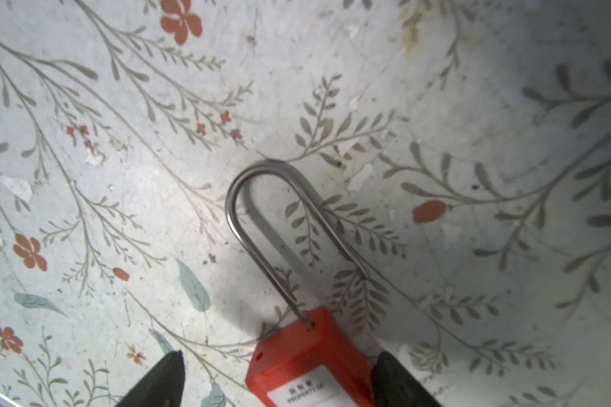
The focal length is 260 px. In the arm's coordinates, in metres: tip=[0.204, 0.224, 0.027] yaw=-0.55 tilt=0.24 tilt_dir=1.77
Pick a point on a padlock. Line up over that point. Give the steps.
Padlock: at (308, 372)
Spot straight below the gripper: (276, 367)
Error right in the image ≈ 0.011 m
Error up in the image ≈ 0.001 m
Image right, in the arm's axes = (cos(yaw), sin(yaw)) = (cos(-0.55), sin(-0.55)) = (0.853, -0.523)
Image up, in the arm's axes = (-sin(yaw), cos(yaw)) = (0.523, 0.853)
Move = error right × image right + error up × image up = 0.011 × (0.853, -0.523) + 0.001 × (0.523, 0.853) = (0.010, -0.005) m
New position = tip + move = (0.204, 0.224) + (0.010, -0.005) = (0.214, 0.219) m
Distance to move = √(0.010² + (-0.005)²) = 0.011 m
Lined up before moving (within 0.02 m)? 0.011 < 0.02, so yes
